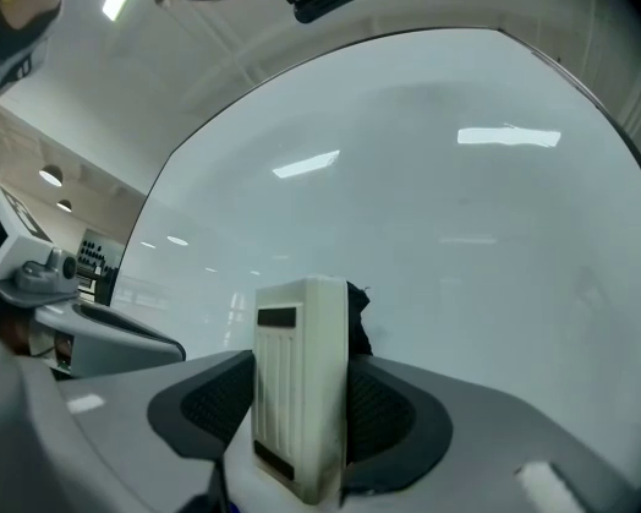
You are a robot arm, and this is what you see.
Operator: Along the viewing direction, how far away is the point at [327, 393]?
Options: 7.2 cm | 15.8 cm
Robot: 7.2 cm
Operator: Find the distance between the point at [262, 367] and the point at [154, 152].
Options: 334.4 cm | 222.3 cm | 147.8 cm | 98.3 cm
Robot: 334.4 cm
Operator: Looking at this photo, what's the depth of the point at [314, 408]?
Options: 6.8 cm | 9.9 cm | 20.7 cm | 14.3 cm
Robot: 6.8 cm
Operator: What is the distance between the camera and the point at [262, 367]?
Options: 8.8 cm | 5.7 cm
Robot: 8.8 cm
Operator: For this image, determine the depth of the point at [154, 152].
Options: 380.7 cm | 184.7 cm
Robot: 184.7 cm
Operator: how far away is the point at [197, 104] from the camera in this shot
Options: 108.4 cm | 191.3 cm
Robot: 191.3 cm
